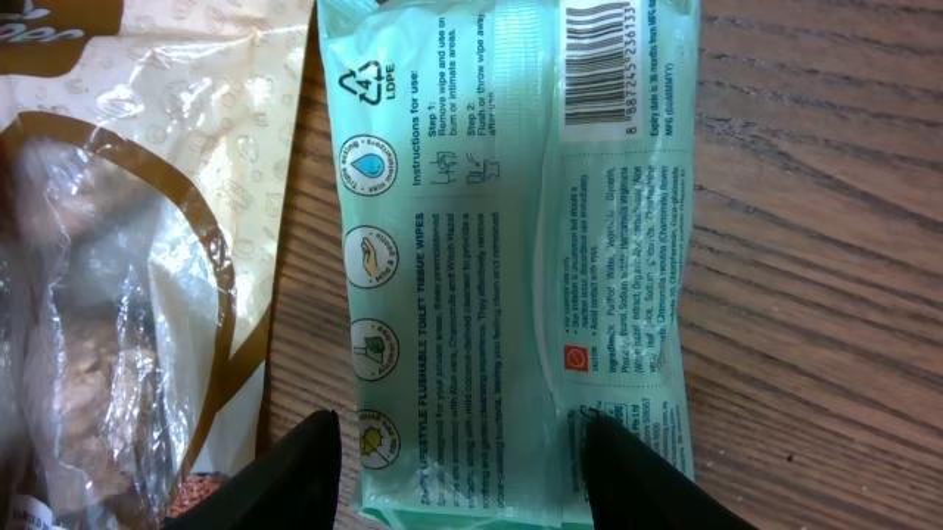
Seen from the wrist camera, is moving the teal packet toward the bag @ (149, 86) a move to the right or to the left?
left
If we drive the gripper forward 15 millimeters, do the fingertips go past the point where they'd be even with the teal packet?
no
